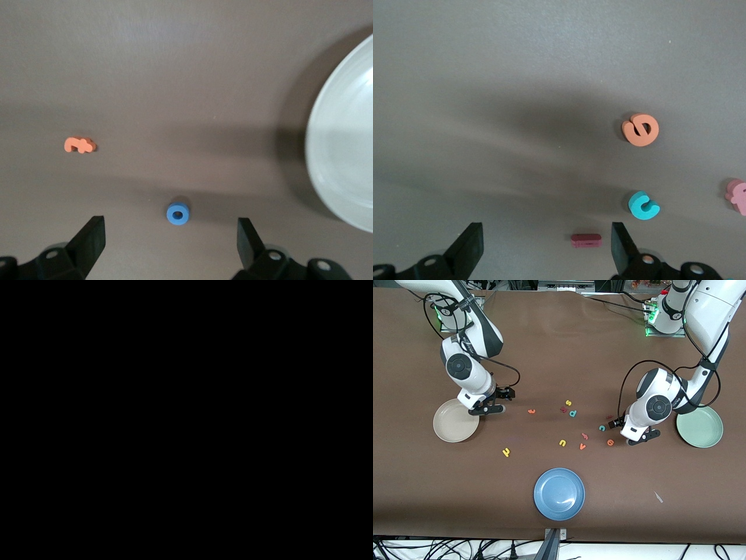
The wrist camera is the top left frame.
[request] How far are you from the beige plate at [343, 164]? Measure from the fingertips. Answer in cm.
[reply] 17.6 cm
